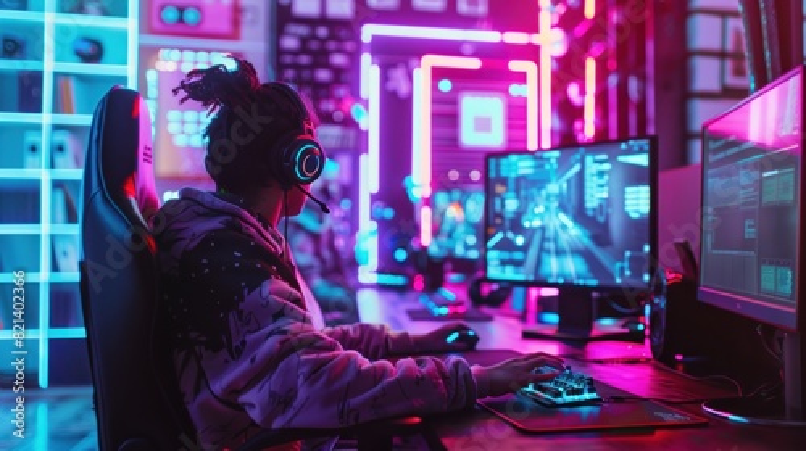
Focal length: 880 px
What depth does the camera see the monitor stand at <584, 321> at?
a: 1010 cm b: 482 cm c: 230 cm
=> c
What depth does the camera see the mechanical keyboard at <563, 388> at?
a: 73 cm b: 16 cm c: 34 cm d: 157 cm
=> d
What depth does the camera see the black headphones at?
a: 480 cm b: 821 cm c: 281 cm d: 164 cm
=> d
